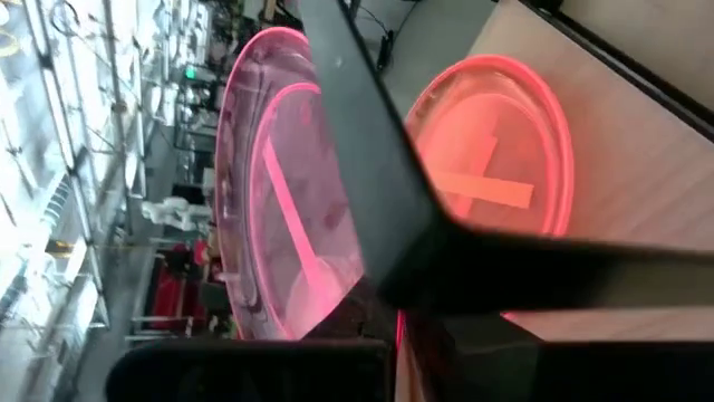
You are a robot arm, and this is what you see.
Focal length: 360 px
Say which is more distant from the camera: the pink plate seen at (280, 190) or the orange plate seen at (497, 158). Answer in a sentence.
For the pink plate seen at (280, 190) versus the orange plate seen at (497, 158), the deeper object is the orange plate.
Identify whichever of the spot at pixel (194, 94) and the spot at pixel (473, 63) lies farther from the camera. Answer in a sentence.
As for the spot at pixel (194, 94) and the spot at pixel (473, 63), the farther away is the spot at pixel (194, 94).
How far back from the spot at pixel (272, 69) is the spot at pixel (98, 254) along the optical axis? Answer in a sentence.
The range offset of the spot at pixel (98, 254) beyond the spot at pixel (272, 69) is 3841 millimetres.
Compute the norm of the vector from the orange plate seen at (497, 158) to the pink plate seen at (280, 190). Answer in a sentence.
The segment joining the orange plate seen at (497, 158) and the pink plate seen at (280, 190) has a length of 119 millimetres.
